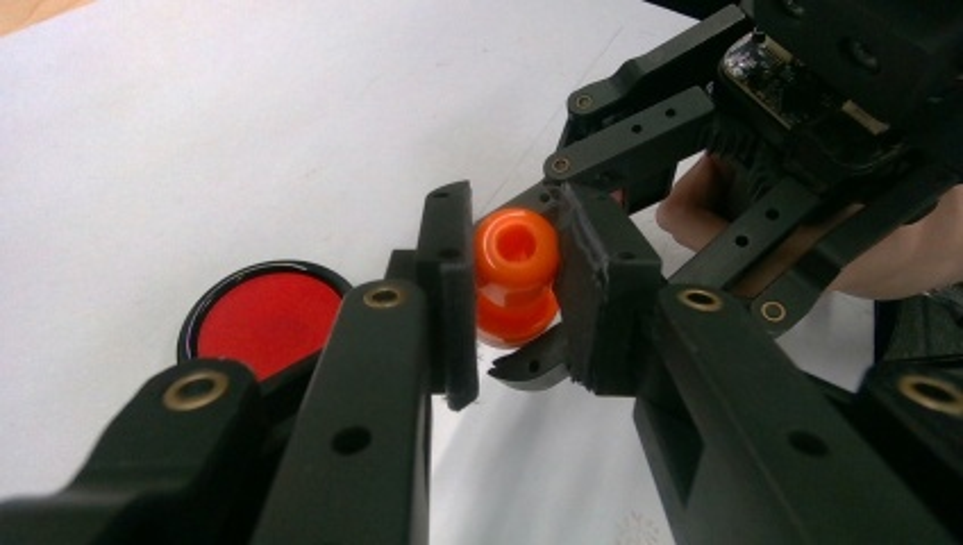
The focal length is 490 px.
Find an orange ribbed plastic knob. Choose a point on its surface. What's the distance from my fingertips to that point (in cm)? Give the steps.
Where the fingertips would meet: at (503, 251), depth ~ 10.8 cm
Orange ribbed plastic knob: at (516, 239), depth ~ 10.7 cm
Ahead = object depth - fingertip depth = 10.7 - 10.8 = -0.1 cm
Right of the fingertips ~ 0.3 cm
Down from the fingertips ~ -0.3 cm
Total distance = sqrt(ahead**2 + right**2 + down**2) = sqrt((-0.1)**2 + 0.3**2 + (-0.3)**2) = 0.4 cm
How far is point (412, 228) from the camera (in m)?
0.241
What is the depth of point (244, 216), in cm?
23.2
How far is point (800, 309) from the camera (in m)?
0.112
